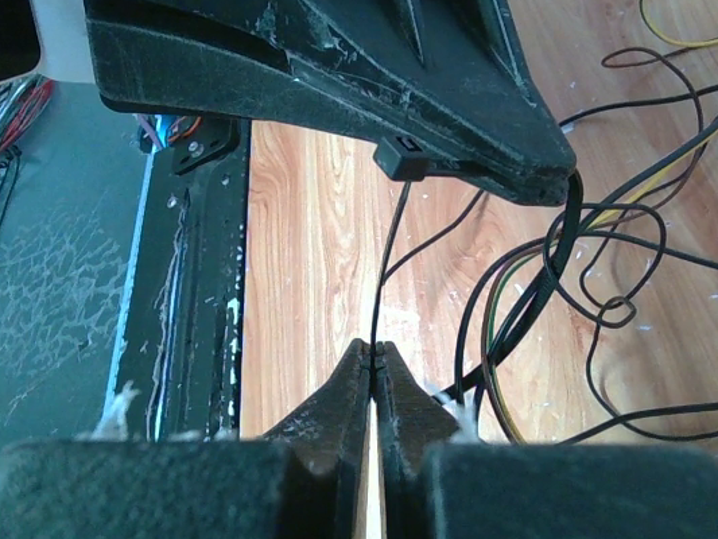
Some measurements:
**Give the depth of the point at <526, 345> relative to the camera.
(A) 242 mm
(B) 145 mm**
A

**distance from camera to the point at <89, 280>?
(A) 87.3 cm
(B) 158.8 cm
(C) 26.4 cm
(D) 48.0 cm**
D

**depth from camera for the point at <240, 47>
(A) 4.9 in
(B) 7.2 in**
A

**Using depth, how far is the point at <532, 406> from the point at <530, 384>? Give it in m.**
0.010 m

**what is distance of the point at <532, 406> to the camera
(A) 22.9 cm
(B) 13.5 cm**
A

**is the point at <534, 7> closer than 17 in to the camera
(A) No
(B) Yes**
B

